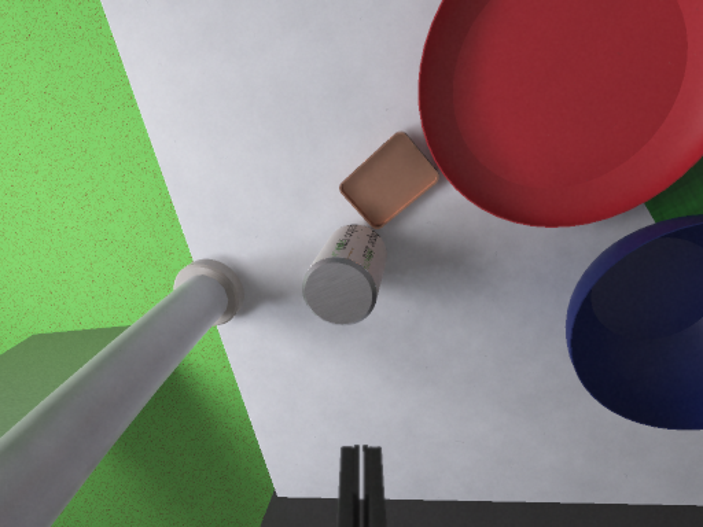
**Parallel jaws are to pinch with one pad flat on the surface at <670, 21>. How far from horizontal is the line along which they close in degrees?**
Roughly 90 deg.

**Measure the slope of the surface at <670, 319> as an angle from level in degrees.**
Roughly 0 deg.

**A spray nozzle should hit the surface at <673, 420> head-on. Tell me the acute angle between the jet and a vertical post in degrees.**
Roughly 84 deg.

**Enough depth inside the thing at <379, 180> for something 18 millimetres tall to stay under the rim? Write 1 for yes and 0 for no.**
0

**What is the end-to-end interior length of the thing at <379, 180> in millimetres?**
Roughly 89 millimetres.

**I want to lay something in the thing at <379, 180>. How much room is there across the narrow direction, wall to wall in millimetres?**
Roughly 63 millimetres.

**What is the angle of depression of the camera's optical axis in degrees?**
Roughly 65 deg.

